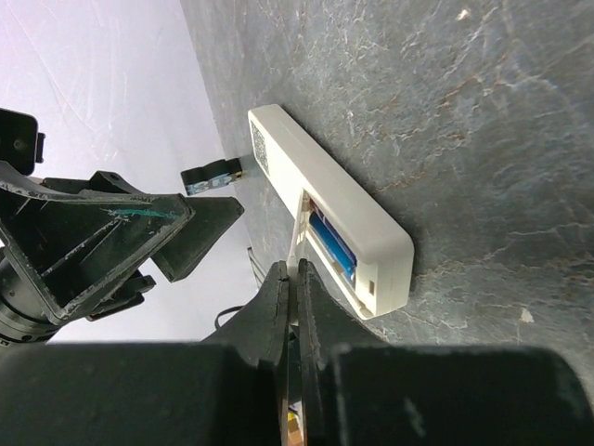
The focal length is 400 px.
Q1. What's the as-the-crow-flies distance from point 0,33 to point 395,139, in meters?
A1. approximately 0.632 meters

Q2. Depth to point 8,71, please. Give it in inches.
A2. approximately 21.5 inches

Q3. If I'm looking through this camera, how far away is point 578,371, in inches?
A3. approximately 3.5 inches

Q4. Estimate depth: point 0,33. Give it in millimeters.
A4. approximately 535 millimeters

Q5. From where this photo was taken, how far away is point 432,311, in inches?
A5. approximately 5.7 inches

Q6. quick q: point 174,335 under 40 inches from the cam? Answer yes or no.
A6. yes

